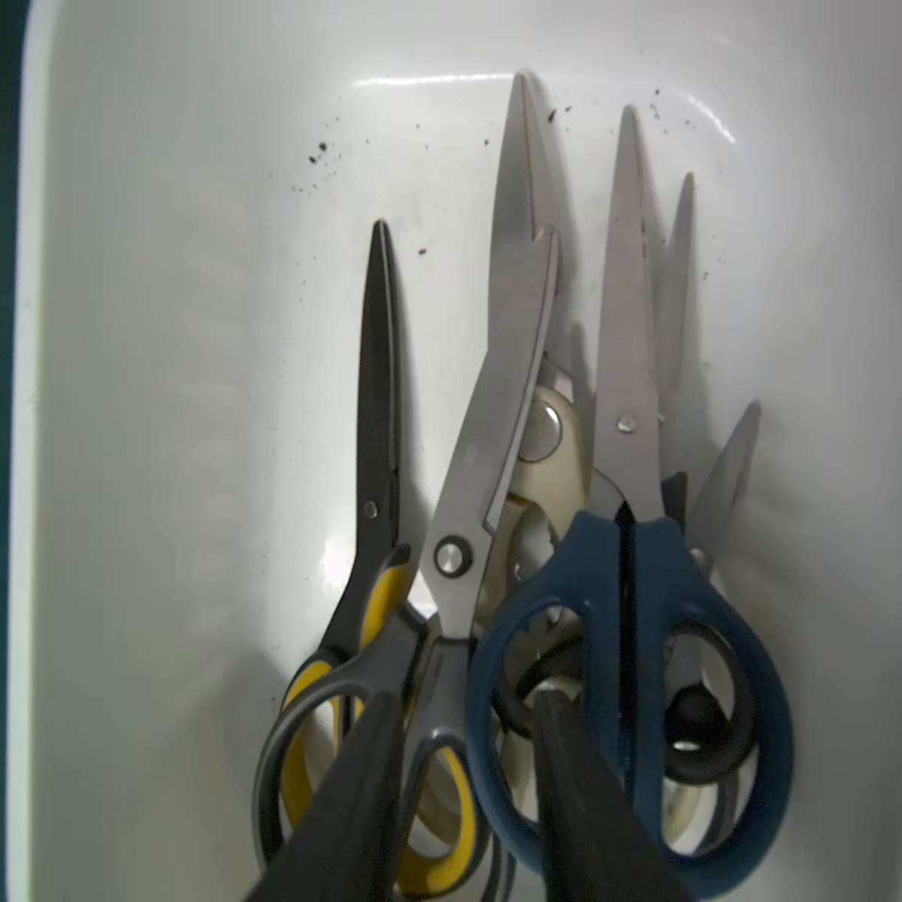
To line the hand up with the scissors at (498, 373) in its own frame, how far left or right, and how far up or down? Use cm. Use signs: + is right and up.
(+1.4, +4.5)
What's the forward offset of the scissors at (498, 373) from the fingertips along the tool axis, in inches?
2.5
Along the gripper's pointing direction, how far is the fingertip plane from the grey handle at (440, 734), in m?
0.016
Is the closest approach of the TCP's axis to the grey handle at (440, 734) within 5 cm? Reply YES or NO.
YES
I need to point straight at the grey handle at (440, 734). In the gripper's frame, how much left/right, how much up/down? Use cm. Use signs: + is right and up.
(-0.1, -2.2)
